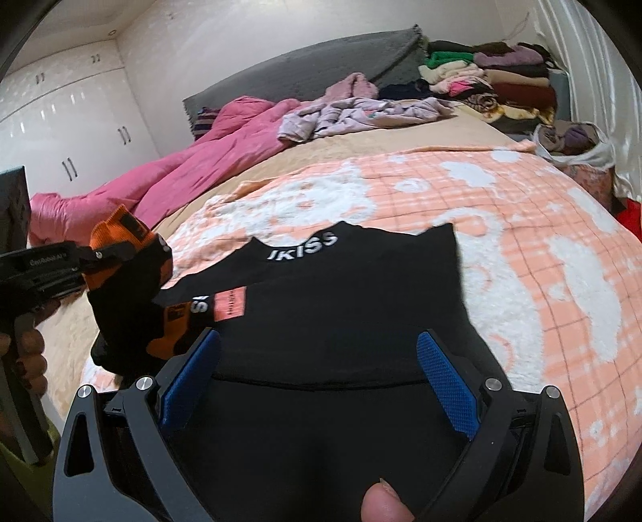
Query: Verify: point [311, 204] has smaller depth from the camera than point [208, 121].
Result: Yes
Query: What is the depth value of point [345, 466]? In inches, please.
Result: 4.9 inches
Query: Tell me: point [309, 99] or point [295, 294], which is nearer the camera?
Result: Point [295, 294]
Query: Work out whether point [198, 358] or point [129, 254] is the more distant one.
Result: Point [129, 254]
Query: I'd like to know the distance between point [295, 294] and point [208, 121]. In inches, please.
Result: 81.3 inches
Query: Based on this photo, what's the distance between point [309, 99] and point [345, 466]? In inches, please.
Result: 80.6 inches
